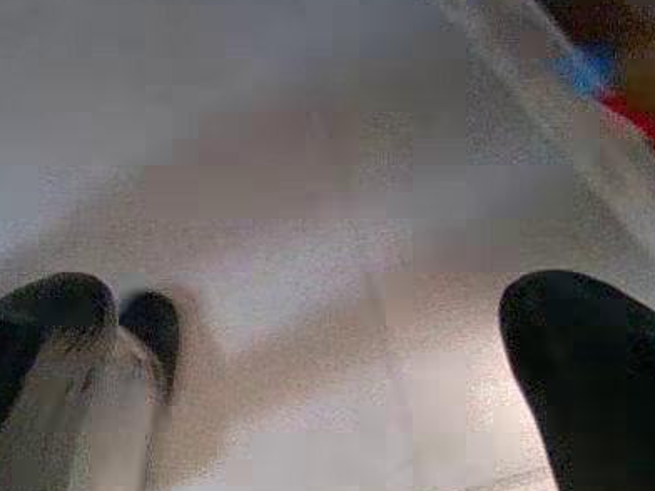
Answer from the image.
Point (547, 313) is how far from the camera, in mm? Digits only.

94

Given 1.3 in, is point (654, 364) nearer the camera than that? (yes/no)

No.

